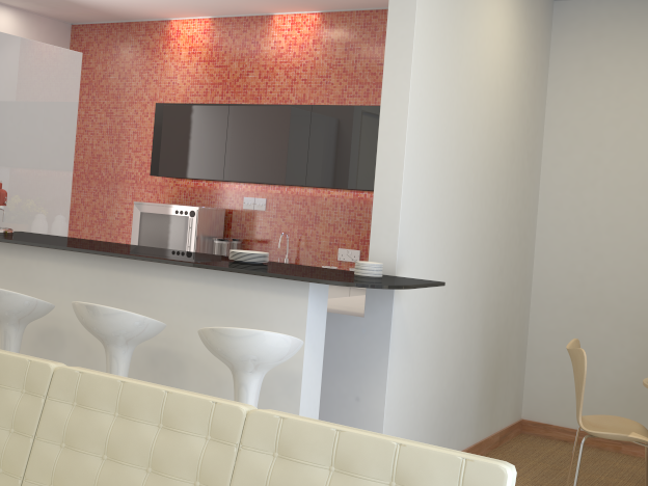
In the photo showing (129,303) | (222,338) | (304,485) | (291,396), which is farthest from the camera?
(129,303)

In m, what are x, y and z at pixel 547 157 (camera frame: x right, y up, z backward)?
(1.64, 0.63, -6.86)

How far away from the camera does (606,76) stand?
21.9 ft

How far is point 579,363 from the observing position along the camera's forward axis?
16.4 ft

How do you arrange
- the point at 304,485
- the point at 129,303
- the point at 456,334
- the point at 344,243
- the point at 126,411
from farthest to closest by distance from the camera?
the point at 344,243
the point at 456,334
the point at 129,303
the point at 126,411
the point at 304,485

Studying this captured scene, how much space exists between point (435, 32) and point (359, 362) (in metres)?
1.79

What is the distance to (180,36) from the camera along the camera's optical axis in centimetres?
846

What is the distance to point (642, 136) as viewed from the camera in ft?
21.5

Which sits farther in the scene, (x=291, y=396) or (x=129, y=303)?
(x=129, y=303)

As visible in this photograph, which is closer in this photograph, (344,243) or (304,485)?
(304,485)

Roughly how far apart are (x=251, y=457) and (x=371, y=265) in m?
2.00

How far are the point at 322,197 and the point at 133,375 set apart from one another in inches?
132

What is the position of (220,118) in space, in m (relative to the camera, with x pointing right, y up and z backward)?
(-0.89, 1.07, -7.81)

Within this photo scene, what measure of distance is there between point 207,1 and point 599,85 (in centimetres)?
325

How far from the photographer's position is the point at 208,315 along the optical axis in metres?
4.51

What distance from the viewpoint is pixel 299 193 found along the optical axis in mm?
7845

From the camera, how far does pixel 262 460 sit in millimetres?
2659

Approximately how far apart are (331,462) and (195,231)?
5.38 metres

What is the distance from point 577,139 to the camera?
6.76 m

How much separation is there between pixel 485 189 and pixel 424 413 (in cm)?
149

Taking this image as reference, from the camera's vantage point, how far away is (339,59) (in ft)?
25.2

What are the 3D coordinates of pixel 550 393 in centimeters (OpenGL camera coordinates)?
(163, -108, -685)

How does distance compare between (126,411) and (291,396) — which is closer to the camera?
(126,411)
